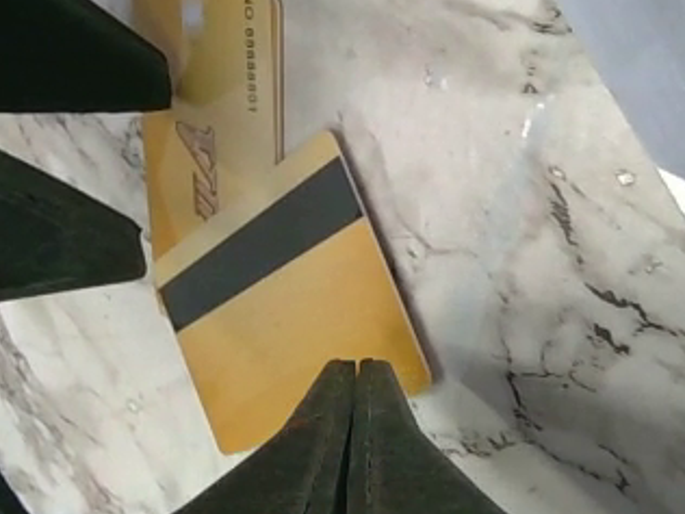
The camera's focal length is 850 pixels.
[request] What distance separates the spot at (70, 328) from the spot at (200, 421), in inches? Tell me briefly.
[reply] That's roughly 3.0 inches.
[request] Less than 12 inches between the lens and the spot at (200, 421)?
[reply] yes
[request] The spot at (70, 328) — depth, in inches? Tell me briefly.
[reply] Its depth is about 11.3 inches.
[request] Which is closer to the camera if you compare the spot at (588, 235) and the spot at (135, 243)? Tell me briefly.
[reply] Looks like the spot at (588, 235).
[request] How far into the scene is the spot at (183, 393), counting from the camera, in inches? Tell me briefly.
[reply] About 9.4 inches from the camera.
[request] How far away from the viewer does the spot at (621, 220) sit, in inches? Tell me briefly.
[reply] Somewhere near 4.9 inches.
